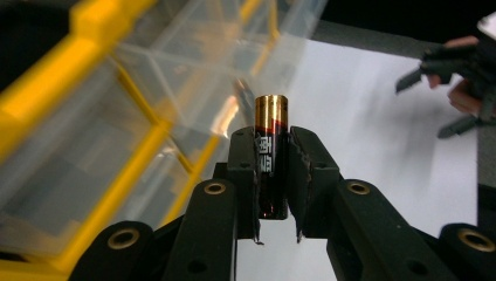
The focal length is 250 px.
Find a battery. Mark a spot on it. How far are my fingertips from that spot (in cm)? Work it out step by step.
Where the fingertips would meet: pixel (269, 157), depth ≈ 11.4 cm
Battery: pixel (270, 104), depth ≈ 9.0 cm
Forward = object depth − fingertip depth = 9.0 − 11.4 = -2.4 cm
Right of the fingertips ≈ -0.2 cm
Down from the fingertips ≈ -2.0 cm
Straight-line distance = √(forward² + right² + down²) = √((-2.4)² + (-0.2)² + (-2.0)²) = 3.1 cm
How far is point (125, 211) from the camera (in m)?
0.197
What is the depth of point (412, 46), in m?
1.300
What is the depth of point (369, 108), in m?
0.459
